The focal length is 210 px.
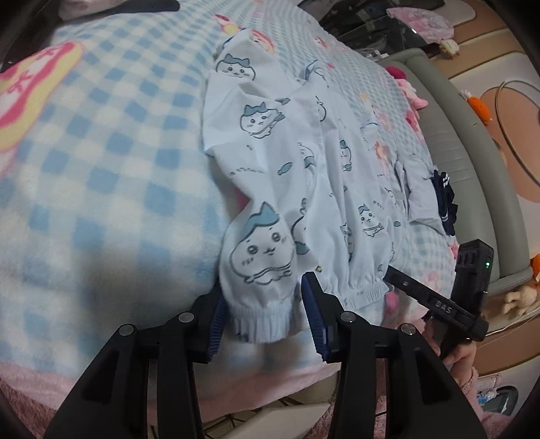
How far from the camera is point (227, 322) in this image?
0.102 meters

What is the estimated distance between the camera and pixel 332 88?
0.354 m

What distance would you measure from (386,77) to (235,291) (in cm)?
112.7

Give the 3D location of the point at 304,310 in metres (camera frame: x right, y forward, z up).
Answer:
(0.023, 0.113, -0.050)

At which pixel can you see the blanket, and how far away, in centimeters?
[101, 175], 7.6 centimeters

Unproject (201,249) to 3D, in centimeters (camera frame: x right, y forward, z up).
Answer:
(-3.2, 10.2, -1.3)

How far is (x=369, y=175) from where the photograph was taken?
23.1cm

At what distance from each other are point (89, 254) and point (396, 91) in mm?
1091

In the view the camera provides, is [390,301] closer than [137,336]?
No

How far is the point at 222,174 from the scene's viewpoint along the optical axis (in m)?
0.123

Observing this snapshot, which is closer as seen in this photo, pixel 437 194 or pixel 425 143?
pixel 437 194

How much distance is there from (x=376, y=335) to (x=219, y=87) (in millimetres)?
197

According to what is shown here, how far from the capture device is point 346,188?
7.51 inches

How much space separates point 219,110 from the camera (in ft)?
0.443

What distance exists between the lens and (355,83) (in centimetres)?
52.8

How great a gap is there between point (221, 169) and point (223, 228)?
1.38 inches

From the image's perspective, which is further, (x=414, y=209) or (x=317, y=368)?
(x=414, y=209)

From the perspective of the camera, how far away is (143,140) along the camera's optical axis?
9.5 cm
